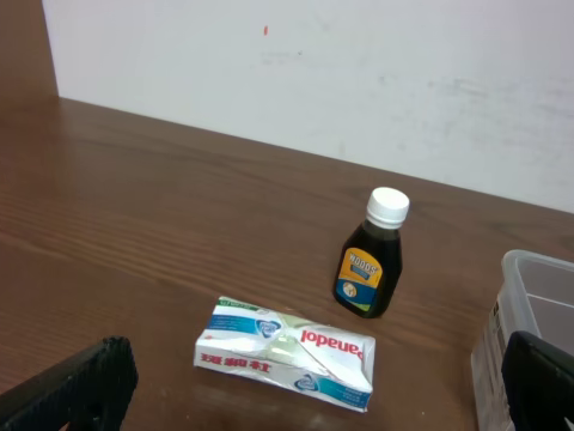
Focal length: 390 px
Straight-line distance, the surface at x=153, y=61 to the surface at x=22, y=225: 13.5 inches.
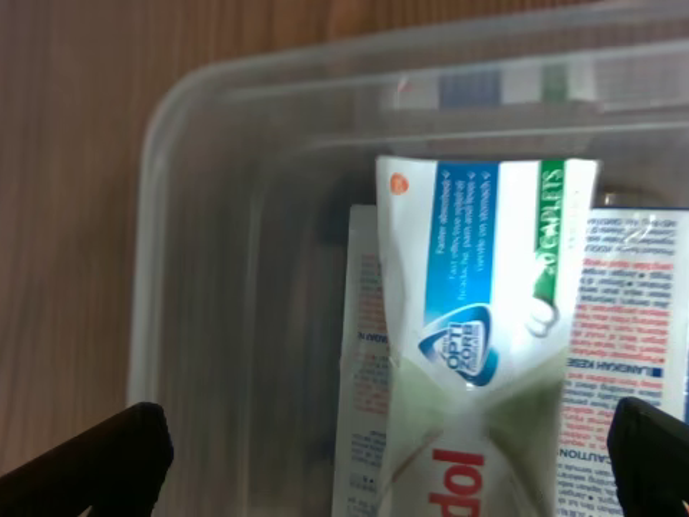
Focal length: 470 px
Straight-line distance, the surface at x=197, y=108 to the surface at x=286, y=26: 2.2 inches.
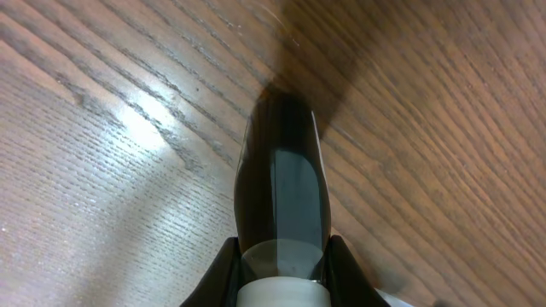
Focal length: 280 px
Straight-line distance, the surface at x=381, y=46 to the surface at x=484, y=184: 4.9 inches.
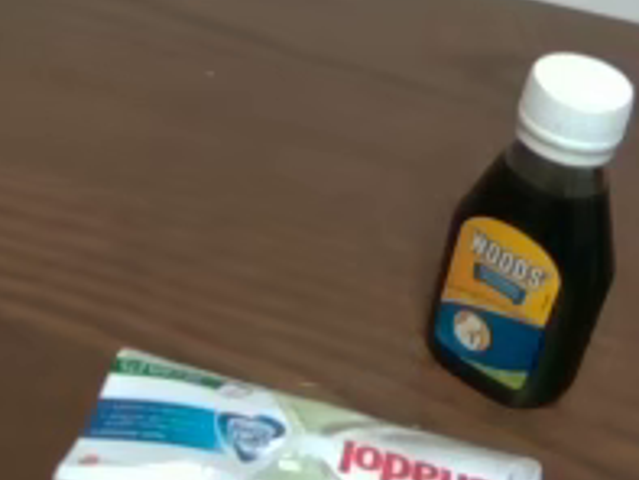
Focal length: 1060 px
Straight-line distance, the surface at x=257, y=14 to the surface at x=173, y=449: 12.6 inches.
